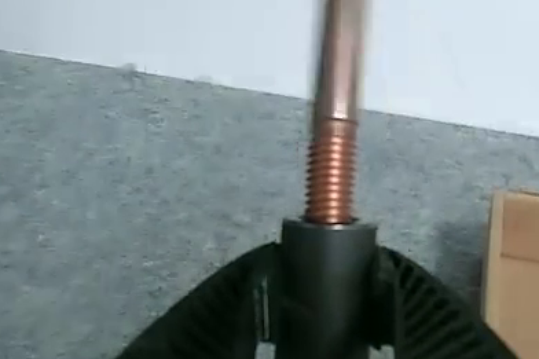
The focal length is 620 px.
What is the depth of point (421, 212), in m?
0.365
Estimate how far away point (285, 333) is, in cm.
10.9
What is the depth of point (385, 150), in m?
0.422
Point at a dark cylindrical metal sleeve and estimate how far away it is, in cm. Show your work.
Position in the image: (325, 262)
Opposite edges: (274, 315), (365, 321)
Span in pixels = sqrt((365 - 274)^2 + (321 - 315)^2) = 91 px
True span: about 1.6 cm
Depth = focal length * true span / span in pixels = 620 * 1.6 / 91 = 10.9 cm
